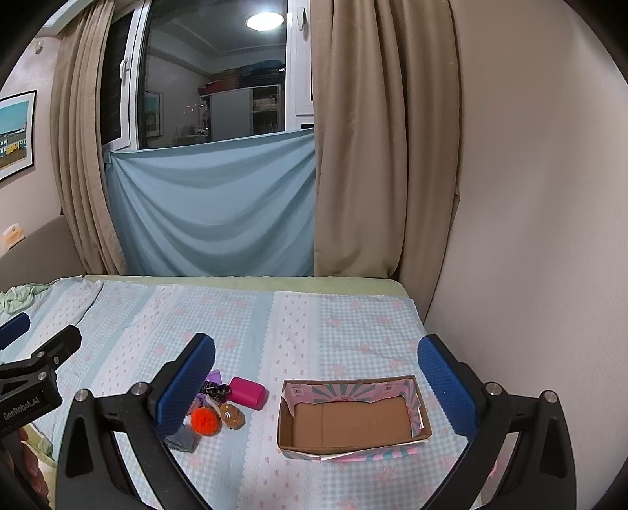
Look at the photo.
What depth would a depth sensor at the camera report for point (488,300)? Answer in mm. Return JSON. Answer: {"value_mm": 613}
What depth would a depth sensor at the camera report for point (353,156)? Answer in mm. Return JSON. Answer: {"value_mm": 816}
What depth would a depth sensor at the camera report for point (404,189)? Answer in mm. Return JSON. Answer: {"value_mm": 839}
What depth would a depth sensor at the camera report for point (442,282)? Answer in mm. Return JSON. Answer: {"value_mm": 920}
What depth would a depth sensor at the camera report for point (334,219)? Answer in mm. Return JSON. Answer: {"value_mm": 933}
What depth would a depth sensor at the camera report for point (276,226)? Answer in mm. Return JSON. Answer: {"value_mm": 1153}
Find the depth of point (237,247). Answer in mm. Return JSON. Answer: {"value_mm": 1200}
